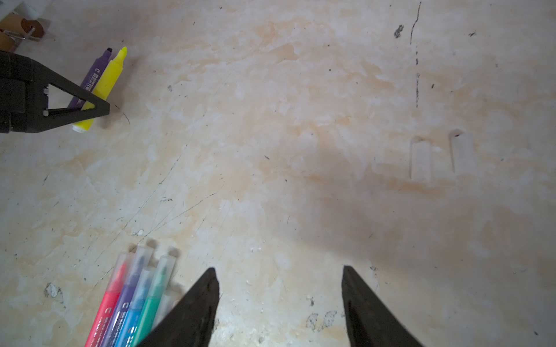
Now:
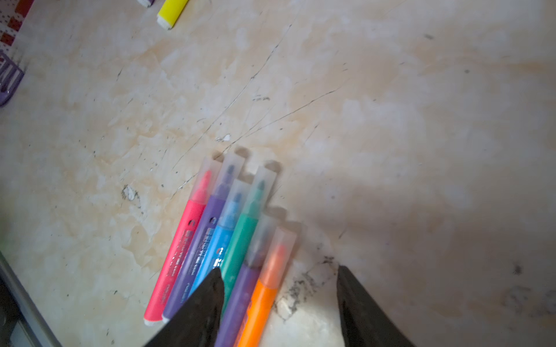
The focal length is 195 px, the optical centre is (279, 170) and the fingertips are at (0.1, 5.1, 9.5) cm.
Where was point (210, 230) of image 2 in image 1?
[123, 313]
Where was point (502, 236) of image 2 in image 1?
[305, 283]
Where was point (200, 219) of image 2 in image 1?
[115, 305]
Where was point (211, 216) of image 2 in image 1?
[124, 302]
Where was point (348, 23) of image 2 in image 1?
[223, 146]
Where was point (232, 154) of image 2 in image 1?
[144, 246]
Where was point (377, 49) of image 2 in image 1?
[239, 165]
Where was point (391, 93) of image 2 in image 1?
[247, 195]
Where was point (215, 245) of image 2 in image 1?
[126, 326]
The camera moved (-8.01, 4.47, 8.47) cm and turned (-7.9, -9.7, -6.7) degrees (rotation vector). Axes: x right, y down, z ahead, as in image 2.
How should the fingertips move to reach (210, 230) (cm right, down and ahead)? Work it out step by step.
Match in image 1: (123, 313)
Lens distortion: small
With the camera's turn undone = (123, 313) rotated by (7.9, 9.7, 6.7) degrees = (169, 249)
Parallax in x = 169 - 210 = -41 px
Pixels from centre = 169 - 279 = -110 px
Depth = (focal length * move right - pixels from centre * move ahead) / parallax = (195 * (-8.01) - (-110) * 8.47) / (-41) = (-1561.95 - (-931.7)) / (-41) = -630.25 / (-41) = 15.4 cm
Right of the camera: about -5.5 cm
Down from the camera: about 4.4 cm
Offset = (right, down, depth) - fingertips = (-5.5, 4.4, 15.4) - (0.1, 5.1, 9.5) = (-5.6, -0.7, 5.9) cm
Between the fingers? no
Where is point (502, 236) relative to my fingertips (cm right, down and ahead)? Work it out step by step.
Match in image 1: (305, 283)
Lens distortion: small
With the camera's turn undone = (305, 283) rotated by (7.9, 9.7, 6.7) degrees = (325, 256)
Parallax in x = 325 - 502 = -177 px
Pixels from centre = 325 - 279 = 46 px
Depth = (focal length * move right - pixels from centre * move ahead) / parallax = (195 * (-8.01) - 46 * 8.47) / (-177) = (-1561.95 - 389.62) / (-177) = -1951.57 / (-177) = 11.0 cm
Right of the camera: about 12.6 cm
Down from the camera: about 3.5 cm
Offset = (right, down, depth) - fingertips = (12.6, 3.5, 11.0) - (0.1, 5.1, 9.5) = (12.5, -1.6, 1.5) cm
Between the fingers? no
